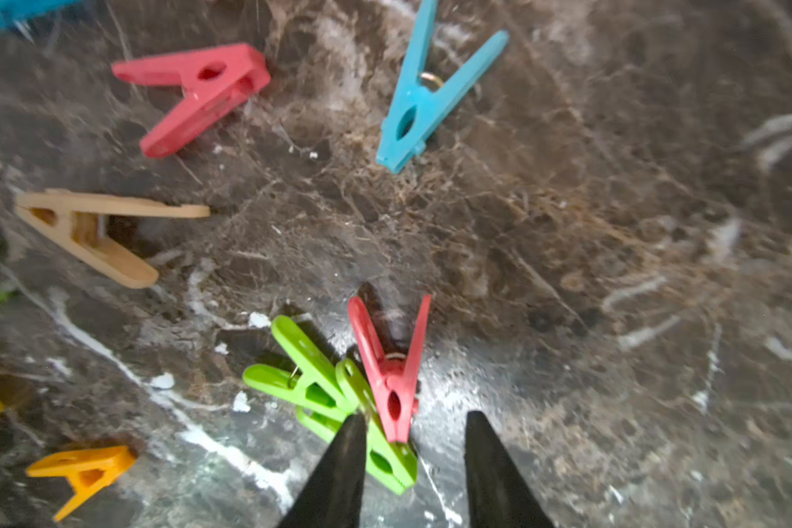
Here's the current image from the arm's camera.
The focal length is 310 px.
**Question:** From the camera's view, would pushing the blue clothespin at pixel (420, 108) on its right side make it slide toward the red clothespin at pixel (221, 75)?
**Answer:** yes

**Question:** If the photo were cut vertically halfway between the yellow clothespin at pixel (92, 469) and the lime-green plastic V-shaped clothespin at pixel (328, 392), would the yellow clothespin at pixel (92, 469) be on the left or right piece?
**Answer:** left

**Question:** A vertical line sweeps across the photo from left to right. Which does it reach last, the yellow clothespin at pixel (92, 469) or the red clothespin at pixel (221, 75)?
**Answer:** the red clothespin

